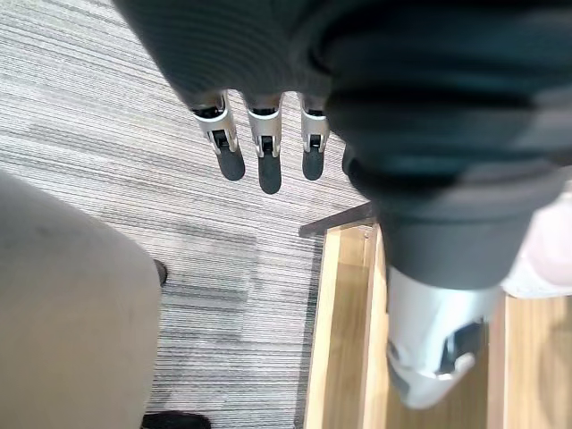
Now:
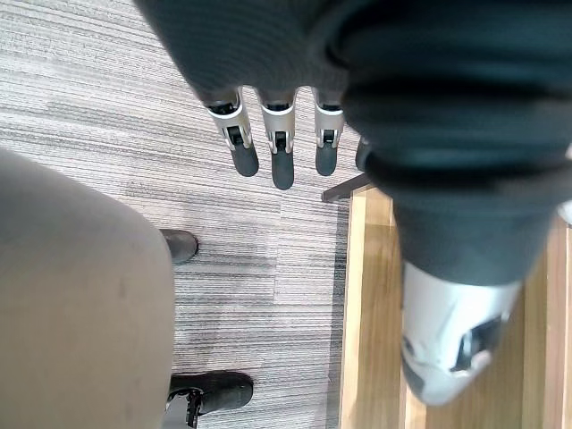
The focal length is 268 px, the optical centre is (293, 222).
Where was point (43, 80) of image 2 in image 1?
[28, 103]
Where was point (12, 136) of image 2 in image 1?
out of view
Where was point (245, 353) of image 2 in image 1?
[205, 393]
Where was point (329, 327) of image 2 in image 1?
[297, 368]
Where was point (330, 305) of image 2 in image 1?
[300, 344]
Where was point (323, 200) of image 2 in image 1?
[299, 235]
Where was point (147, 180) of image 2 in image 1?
[120, 206]
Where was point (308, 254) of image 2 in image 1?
[281, 289]
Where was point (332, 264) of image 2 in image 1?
[304, 301]
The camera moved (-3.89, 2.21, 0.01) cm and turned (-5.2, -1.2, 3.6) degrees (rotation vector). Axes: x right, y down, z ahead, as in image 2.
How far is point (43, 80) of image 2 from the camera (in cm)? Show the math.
In image 1: (28, 103)
Lens distortion: small
With the camera's turn undone = (28, 103) rotated by (5.2, 1.2, -3.6) degrees = (20, 93)
Parallax in x = 20 - 43 = -23 px
Pixels from centre = 20 - 293 = -273 px
Depth = (focal length * move right - pixels from centre * move ahead) / parallax = (268 * (-3.89) - (-273) * 0.01) / (-23) = (-1042.52 - (-2.73)) / (-23) = -1039.79 / (-23) = 45.2 cm
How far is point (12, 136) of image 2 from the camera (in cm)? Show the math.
In image 1: out of view, so can't triangulate
Depth ~ 43.4 cm
